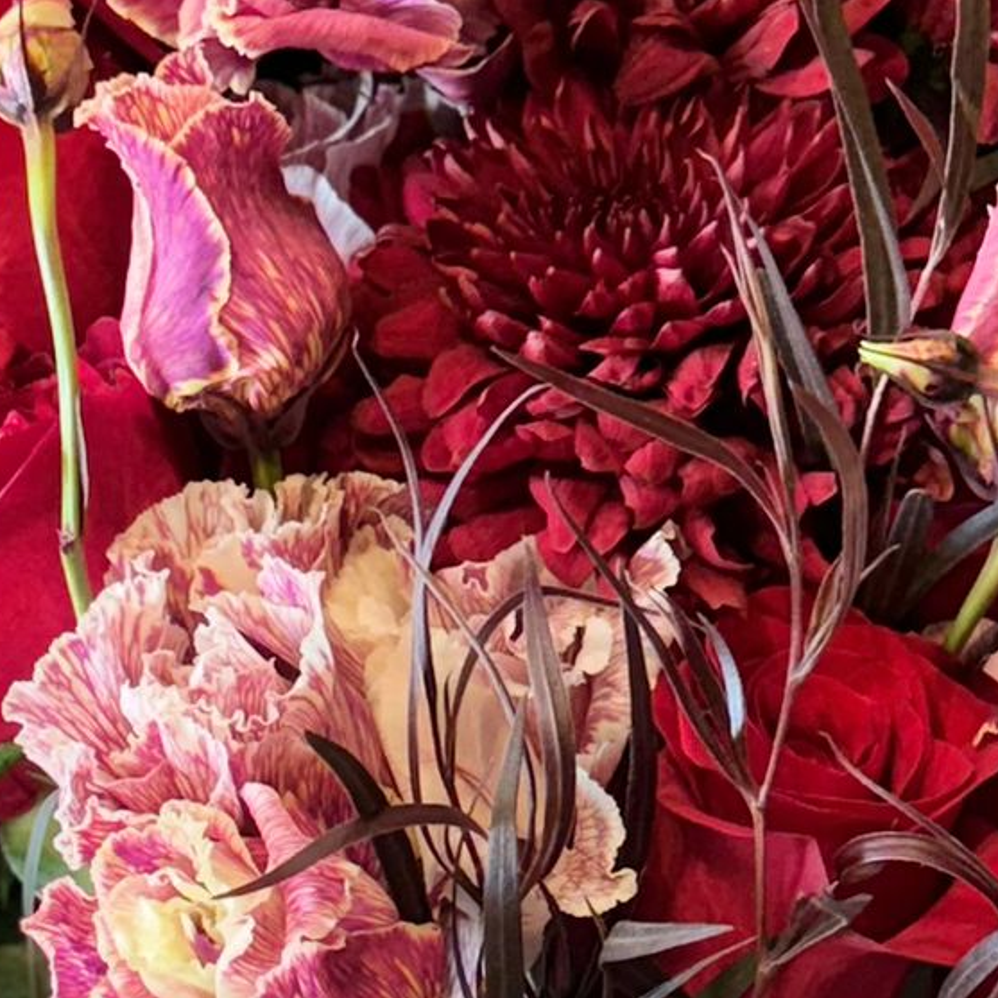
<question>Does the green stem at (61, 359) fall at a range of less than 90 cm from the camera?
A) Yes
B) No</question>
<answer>A</answer>
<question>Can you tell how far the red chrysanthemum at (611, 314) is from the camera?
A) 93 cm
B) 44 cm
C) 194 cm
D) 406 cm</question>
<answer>B</answer>
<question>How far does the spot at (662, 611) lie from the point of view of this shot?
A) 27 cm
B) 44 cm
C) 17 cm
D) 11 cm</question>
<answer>B</answer>
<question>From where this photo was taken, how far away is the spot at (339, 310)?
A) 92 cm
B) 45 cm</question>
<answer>B</answer>
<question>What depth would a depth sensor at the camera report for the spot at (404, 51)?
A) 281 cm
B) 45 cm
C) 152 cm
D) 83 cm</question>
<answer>B</answer>
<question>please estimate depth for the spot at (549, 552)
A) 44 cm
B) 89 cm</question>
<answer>A</answer>
